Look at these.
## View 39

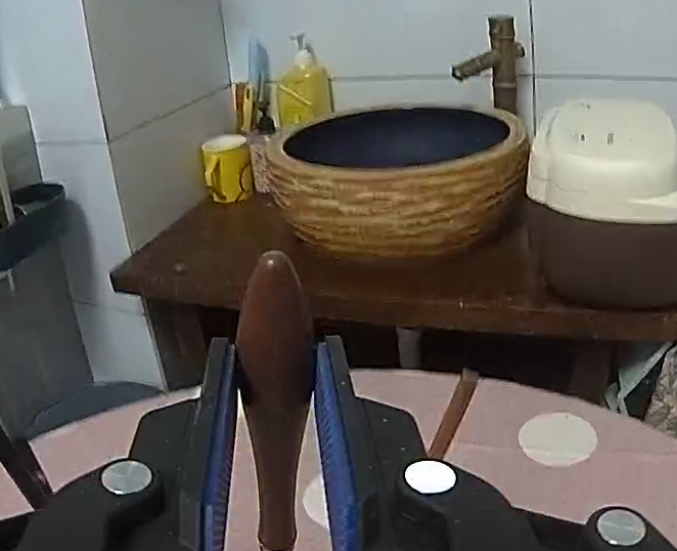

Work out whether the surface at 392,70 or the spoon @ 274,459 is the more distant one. the surface at 392,70
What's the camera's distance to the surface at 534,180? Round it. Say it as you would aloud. sixty-eight centimetres
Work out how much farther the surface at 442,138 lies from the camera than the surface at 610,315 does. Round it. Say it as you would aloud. thirty-one centimetres
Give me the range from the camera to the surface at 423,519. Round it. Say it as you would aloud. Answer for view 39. eight centimetres
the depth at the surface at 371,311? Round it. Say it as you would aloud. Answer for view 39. seventy-eight centimetres
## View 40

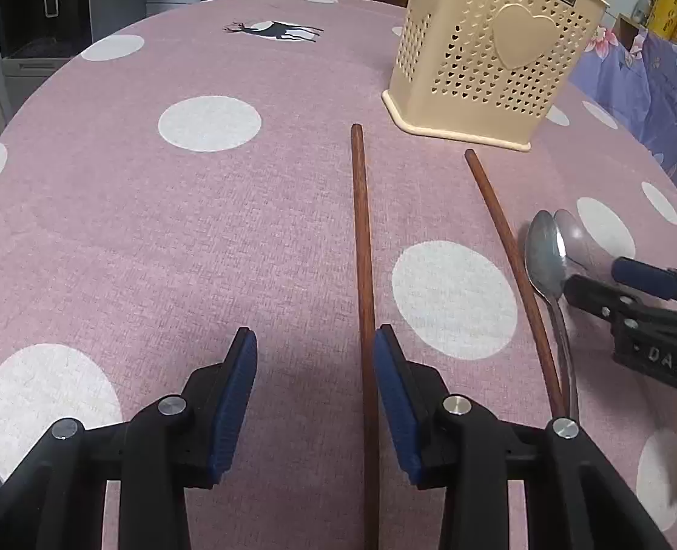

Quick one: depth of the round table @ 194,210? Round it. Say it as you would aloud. eighteen centimetres
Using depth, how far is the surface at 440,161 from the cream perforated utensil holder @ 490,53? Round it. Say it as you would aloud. nine centimetres
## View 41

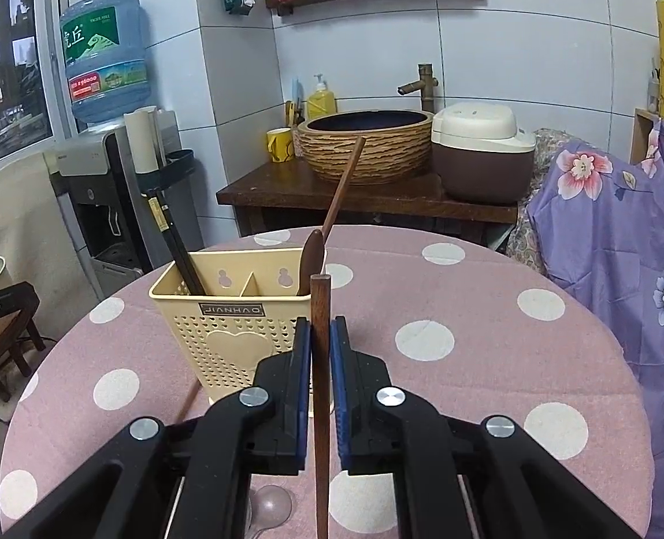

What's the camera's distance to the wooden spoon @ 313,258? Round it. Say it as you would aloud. twenty-five centimetres
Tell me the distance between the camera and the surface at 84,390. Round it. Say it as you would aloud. thirty-six centimetres
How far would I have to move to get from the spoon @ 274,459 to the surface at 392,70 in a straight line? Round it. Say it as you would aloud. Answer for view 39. one hundred six centimetres
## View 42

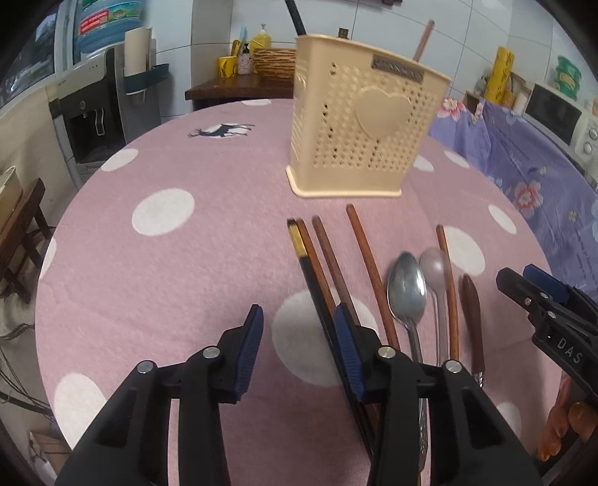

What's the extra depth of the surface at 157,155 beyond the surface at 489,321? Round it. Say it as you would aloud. eleven centimetres
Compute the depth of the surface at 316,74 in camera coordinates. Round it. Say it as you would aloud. thirteen centimetres
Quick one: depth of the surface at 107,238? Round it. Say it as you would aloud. seventeen centimetres
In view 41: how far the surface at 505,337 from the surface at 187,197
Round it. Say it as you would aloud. one hundred one centimetres
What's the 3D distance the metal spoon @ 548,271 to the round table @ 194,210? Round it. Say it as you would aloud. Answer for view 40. twenty centimetres
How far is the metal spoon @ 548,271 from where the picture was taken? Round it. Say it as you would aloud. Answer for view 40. nineteen centimetres
